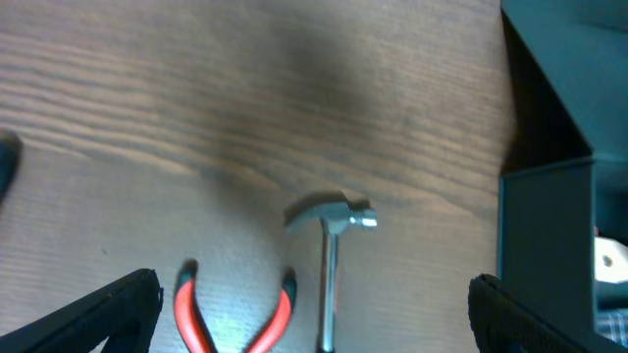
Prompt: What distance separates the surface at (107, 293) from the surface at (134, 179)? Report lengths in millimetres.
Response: 173

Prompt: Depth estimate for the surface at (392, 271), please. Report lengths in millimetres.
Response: 246

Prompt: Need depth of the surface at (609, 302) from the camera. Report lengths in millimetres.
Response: 270

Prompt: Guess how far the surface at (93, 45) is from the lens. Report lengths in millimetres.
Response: 235

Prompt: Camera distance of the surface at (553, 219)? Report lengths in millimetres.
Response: 210

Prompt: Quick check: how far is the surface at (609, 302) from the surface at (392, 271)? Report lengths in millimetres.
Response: 196

